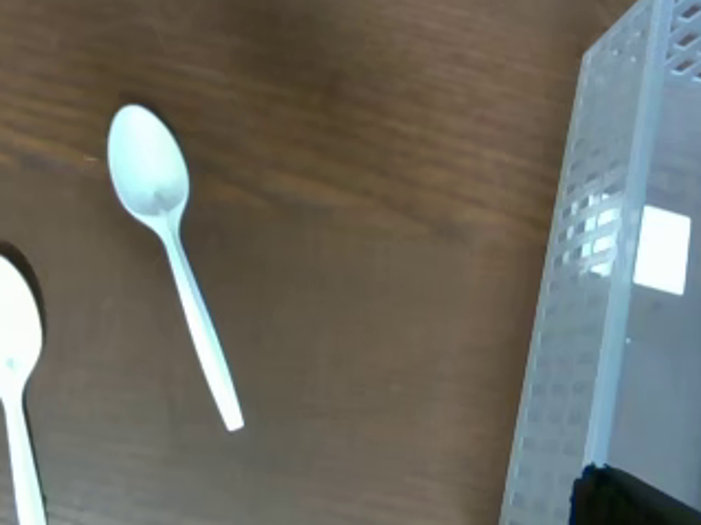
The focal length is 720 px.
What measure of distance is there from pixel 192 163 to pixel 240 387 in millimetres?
118

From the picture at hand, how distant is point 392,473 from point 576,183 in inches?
6.99

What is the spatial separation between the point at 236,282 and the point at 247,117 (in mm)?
89

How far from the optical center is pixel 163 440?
1.110 ft

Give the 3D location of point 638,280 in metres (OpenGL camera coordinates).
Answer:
(0.154, -0.009, -0.420)

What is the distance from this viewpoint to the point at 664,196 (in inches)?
17.02

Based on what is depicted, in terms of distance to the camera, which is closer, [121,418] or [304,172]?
[121,418]

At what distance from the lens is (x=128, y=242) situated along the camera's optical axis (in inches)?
13.75

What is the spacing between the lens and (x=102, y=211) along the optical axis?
0.348 m

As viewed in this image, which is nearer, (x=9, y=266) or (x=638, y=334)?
(x=9, y=266)

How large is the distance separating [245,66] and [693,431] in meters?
0.309

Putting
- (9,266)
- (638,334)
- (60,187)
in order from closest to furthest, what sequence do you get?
1. (9,266)
2. (60,187)
3. (638,334)

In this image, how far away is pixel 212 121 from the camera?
37.2 cm

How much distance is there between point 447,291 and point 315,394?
0.090 meters

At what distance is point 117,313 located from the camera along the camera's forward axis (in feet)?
1.122

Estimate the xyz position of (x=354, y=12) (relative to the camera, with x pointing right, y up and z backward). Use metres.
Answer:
(0.001, 0.141, -0.405)

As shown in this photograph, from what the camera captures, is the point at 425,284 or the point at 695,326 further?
the point at 695,326

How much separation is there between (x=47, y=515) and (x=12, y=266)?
0.391 feet

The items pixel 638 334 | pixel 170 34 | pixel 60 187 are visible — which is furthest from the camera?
pixel 638 334

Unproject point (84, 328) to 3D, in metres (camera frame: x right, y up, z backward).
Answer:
(-0.131, -0.033, -0.336)

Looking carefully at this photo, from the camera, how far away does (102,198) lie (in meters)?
0.349

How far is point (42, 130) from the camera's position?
1.137ft

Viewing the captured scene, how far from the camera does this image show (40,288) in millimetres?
334
